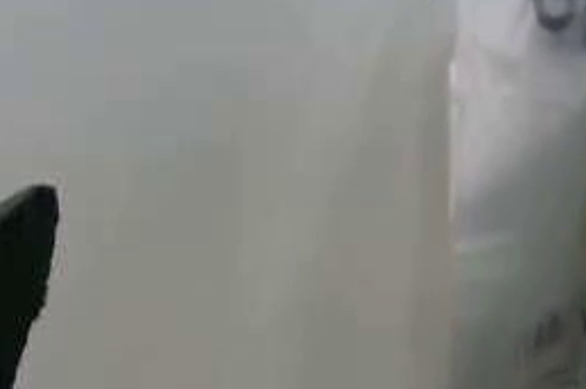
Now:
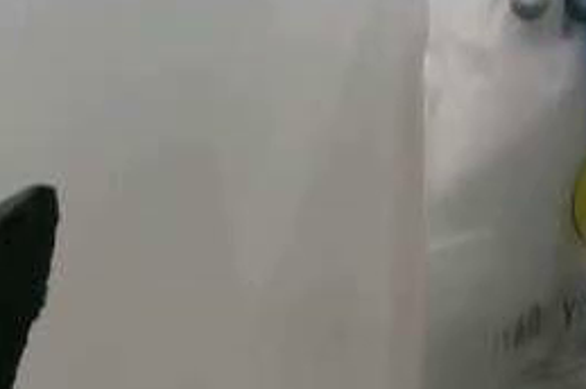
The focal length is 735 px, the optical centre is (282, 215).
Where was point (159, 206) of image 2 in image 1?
[187, 209]
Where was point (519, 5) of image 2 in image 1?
[545, 16]
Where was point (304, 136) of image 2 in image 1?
[330, 143]
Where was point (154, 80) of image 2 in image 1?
[185, 84]
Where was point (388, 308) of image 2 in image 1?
[408, 313]
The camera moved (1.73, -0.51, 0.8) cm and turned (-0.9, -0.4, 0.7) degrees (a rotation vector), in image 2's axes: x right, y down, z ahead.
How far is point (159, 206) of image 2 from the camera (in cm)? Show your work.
In image 1: (187, 209)
Lens distortion: small
With the camera's turn undone = (187, 209) rotated by (0.9, 0.4, -0.7) degrees = (192, 199)
Parallax in x = 192 - 159 = 33 px
Pixels from centre = 192 - 282 = -90 px
Depth = (focal length * move right - pixels from centre * move ahead) / parallax = (735 * 1.73 - (-90) * 0.8) / 33 = (1271.55 - (-72)) / 33 = 1343.55 / 33 = 40.7 cm
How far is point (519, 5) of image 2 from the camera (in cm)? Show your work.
In image 1: (545, 16)
Lens distortion: small, but non-square pixels can throw off triangulation
Depth by eye: about 34.8 cm
